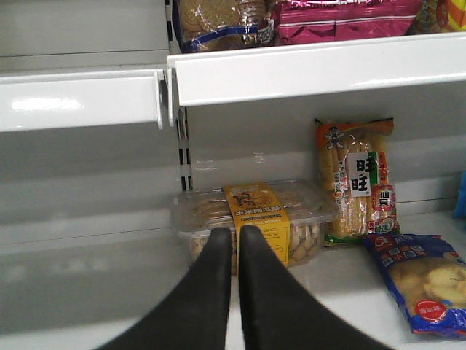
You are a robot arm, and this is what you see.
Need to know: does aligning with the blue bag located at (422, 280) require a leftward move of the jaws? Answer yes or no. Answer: No
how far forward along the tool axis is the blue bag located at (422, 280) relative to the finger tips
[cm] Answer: 25.1 centimetres
